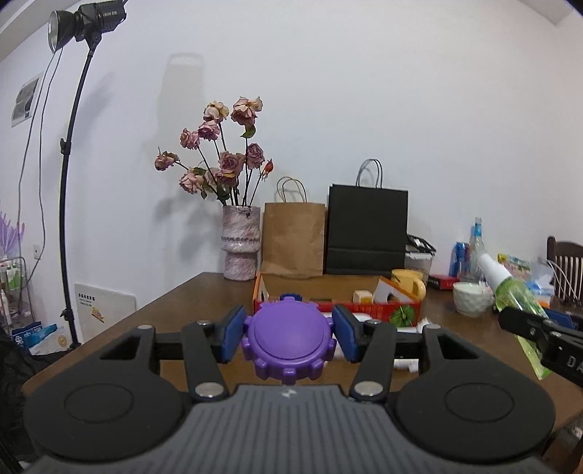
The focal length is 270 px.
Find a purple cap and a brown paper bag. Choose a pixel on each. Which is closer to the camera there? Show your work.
Purple cap: at (288, 340), depth ≈ 12.6 cm
Brown paper bag: at (292, 251), depth ≈ 88.4 cm
Depths: 12.6 < 88.4
Closer: purple cap
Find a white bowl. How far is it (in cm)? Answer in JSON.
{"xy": [472, 298], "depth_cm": 55.3}
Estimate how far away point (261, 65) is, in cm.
89.4
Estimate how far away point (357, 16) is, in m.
0.84
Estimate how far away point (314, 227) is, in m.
0.88
